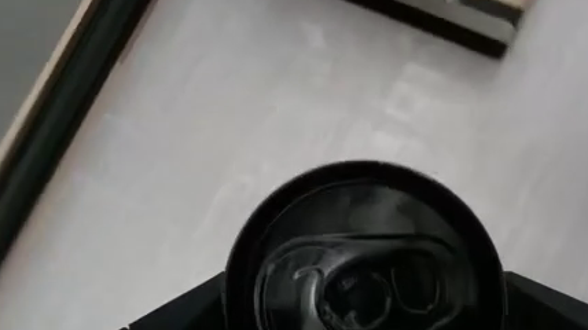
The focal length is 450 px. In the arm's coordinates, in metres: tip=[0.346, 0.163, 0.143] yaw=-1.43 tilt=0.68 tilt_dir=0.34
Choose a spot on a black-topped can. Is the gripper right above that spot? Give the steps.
Black-topped can: pixel (363, 289)
Going straight down, the gripper lands at: (368, 293)
Gap right in the image ≈ -0.001 m
Gap up in the image ≈ 0.000 m
Image right, in the arm's axes = (cos(yaw), sin(yaw)) = (cos(-1.43), sin(-1.43)) = (0.140, -0.990)
Image up, in the arm's axes = (-sin(yaw), cos(yaw)) = (0.990, 0.140)
Move = gap right × image right + gap up × image up = -0.001 × (0.140, -0.990) + 0.000 × (0.990, 0.140) = (0.000, 0.001) m
Target = tip + move = (0.346, 0.163) + (0.000, 0.001) = (0.346, 0.164) m
Length of the move = √(0.000² + 0.001²) = 0.001 m
Lined up (within 0.02 m)? 0.001 < 0.02, so yes
